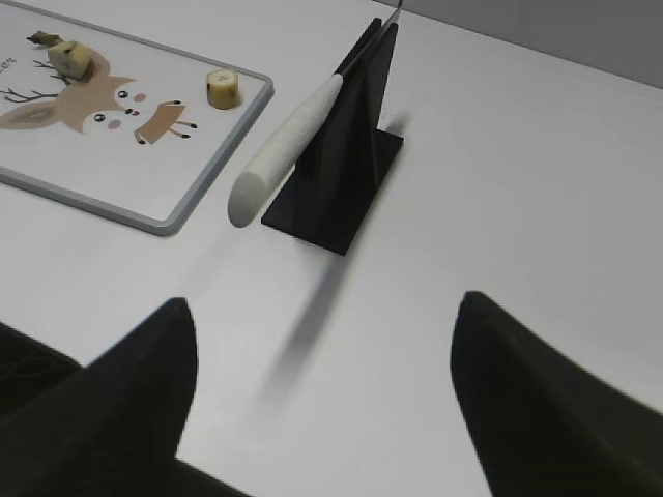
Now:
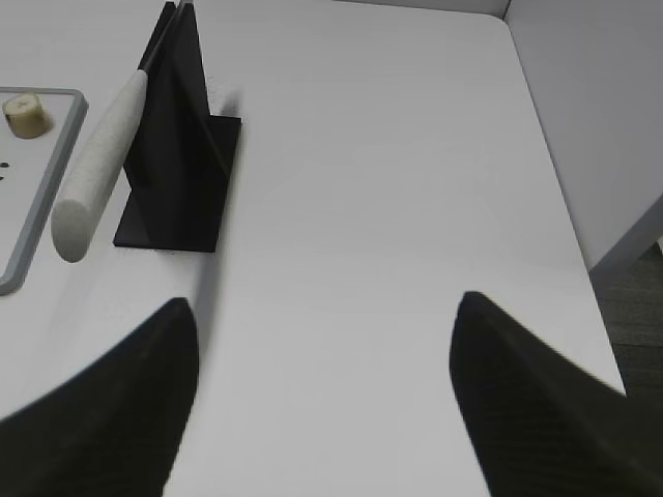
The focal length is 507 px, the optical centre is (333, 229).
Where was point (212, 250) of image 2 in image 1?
[343, 253]
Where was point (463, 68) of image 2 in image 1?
[648, 148]
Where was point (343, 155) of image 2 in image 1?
[493, 201]
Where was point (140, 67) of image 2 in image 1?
[338, 72]
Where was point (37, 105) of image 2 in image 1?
[235, 82]
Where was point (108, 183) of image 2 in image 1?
[286, 167]
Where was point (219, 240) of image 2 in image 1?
[351, 245]
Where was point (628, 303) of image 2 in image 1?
out of view
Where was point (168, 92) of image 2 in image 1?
[353, 100]
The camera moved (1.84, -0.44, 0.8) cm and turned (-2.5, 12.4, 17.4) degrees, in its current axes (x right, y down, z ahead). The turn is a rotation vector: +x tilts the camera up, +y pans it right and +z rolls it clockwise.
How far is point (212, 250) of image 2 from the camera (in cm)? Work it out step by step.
Match in image 1: (343, 253)
Lens distortion: small
Corrected for the turn = (343, 253) rotated by (2.5, -12.4, -17.4) degrees = (237, 244)
Disparity in x = 237 - 212 = 25 px
Pixels from centre = 237 - 333 = -96 px
Depth = (focal length * move right - pixels from centre * move ahead) / disparity = (507 * 1.84 - (-96) * 0.8) / 25 = (932.88 - (-76.8)) / 25 = 1009.68 / 25 = 40.4 cm
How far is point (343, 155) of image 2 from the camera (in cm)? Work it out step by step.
Match in image 1: (493, 201)
Lens distortion: small
Corrected for the turn = (493, 201) rotated by (2.5, -12.4, -17.4) degrees = (362, 152)
Disparity in x = 362 - 343 = 19 px
Pixels from centre = 362 - 333 = 29 px
Depth = (focal length * move right - pixels from centre * move ahead) / disparity = (507 * 1.84 - 29 * 0.8) / 19 = (932.88 - 23.2) / 19 = 909.68 / 19 = 47.9 cm
